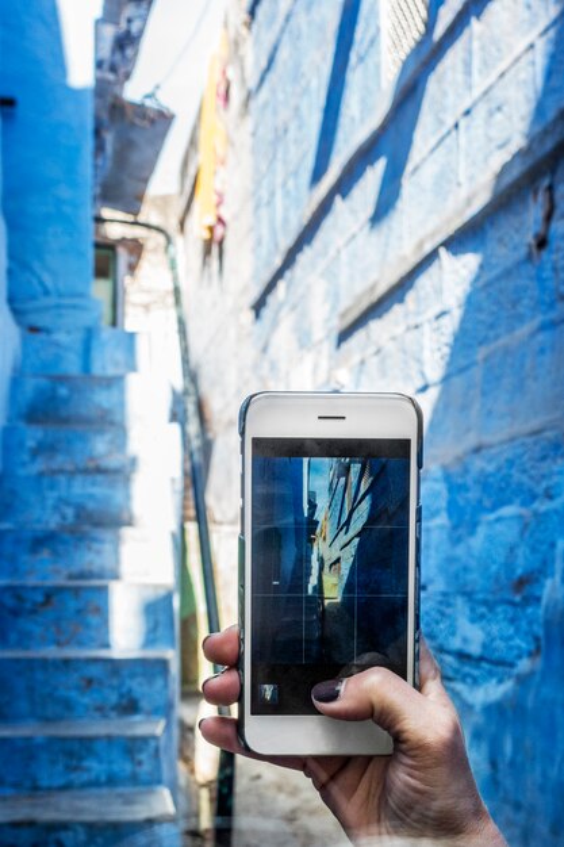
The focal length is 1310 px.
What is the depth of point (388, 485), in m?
0.508
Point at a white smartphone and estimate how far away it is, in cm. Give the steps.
Position in the image: (325, 560)
Edges: (309, 752), (341, 395)
Apparent size = √((341 − 309)² + (752 − 395)²) = 358 px
Physical size ≈ 13.8 cm
Distance from the camera = focal length × physical size / apparent size = 1310 × 13.8 / 358 = 50.5 cm
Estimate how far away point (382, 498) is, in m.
0.506
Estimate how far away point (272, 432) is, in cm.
51.7
